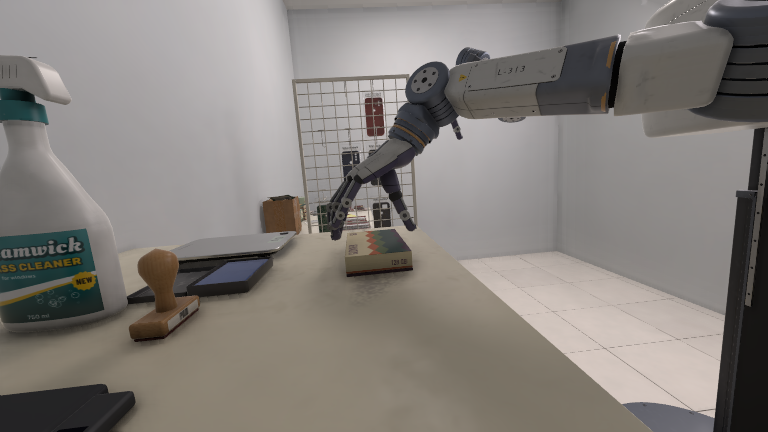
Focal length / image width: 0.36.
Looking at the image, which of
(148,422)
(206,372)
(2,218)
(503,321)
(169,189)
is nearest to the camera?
(148,422)

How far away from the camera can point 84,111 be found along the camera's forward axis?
599 mm

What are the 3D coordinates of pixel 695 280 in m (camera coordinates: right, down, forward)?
(2.074, 0.429, 1.950)

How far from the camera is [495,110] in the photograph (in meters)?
0.378

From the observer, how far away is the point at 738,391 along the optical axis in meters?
0.680

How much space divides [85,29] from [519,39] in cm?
340.3

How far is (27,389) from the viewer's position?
0.207 meters

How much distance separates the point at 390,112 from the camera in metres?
2.971

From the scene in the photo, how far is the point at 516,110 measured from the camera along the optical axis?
1.196 ft

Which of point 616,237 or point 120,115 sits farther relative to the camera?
point 616,237

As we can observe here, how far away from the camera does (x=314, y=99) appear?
289.1 centimetres

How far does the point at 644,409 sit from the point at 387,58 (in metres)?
3.034

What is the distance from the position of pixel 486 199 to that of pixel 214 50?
2729 mm

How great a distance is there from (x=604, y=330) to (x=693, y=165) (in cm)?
124.2

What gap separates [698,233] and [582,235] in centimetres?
101.9

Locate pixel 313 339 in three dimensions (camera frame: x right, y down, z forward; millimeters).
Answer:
(-59, 104, 246)

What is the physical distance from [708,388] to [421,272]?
1739 mm

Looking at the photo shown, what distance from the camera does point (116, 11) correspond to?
2.310ft

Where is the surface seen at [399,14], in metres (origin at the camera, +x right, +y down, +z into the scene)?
(0.151, -1.961, 2.851)

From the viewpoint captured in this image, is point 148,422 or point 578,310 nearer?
point 148,422

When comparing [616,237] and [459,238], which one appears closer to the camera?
[616,237]

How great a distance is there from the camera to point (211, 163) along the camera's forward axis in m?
1.101

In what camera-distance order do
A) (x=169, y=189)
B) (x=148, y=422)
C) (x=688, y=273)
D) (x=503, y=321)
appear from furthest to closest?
(x=688, y=273) → (x=169, y=189) → (x=503, y=321) → (x=148, y=422)
